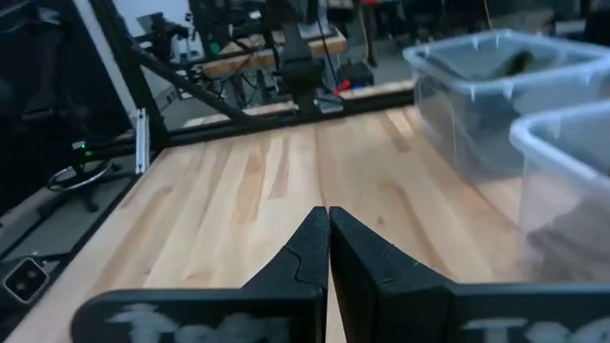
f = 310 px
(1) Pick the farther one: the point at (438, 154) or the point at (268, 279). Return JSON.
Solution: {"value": "point at (438, 154)"}
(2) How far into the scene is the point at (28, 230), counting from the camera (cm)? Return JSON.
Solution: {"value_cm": 219.9}
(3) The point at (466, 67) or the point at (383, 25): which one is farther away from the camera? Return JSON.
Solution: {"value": "point at (383, 25)"}
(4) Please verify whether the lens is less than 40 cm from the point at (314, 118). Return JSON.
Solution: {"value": false}
